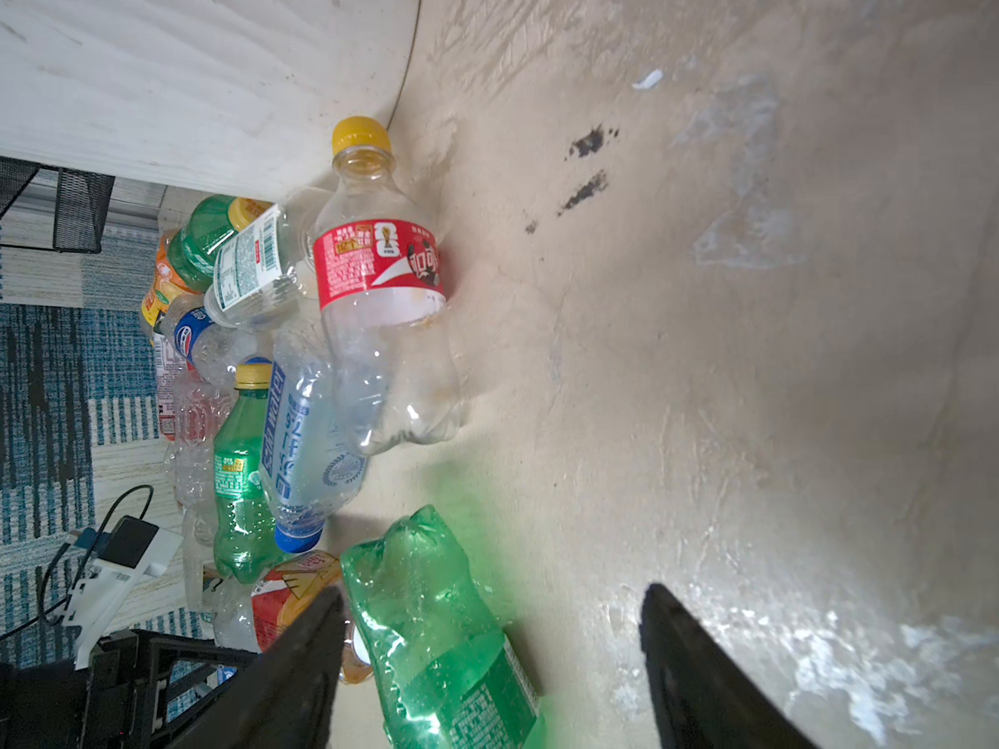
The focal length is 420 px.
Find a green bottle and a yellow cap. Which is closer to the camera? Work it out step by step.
Green bottle: pixel (451, 680), depth ≈ 17.1 cm
Yellow cap: pixel (359, 131), depth ≈ 21.2 cm
Depths: 17.1 < 21.2
Closer to the camera: green bottle
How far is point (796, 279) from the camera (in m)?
0.126
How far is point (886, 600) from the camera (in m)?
0.115
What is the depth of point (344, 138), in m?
0.213
